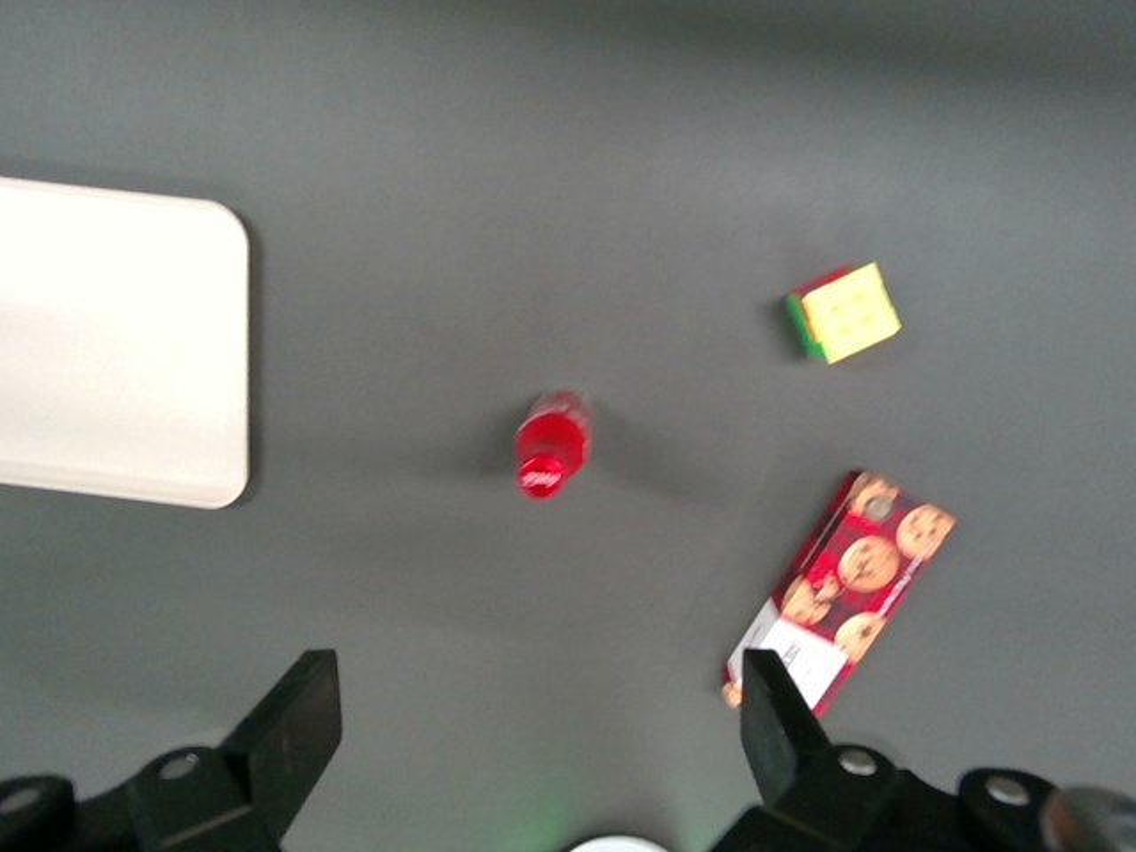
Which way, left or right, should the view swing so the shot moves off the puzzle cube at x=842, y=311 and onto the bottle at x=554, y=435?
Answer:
left
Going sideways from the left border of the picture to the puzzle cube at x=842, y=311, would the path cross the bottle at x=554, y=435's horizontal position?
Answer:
yes
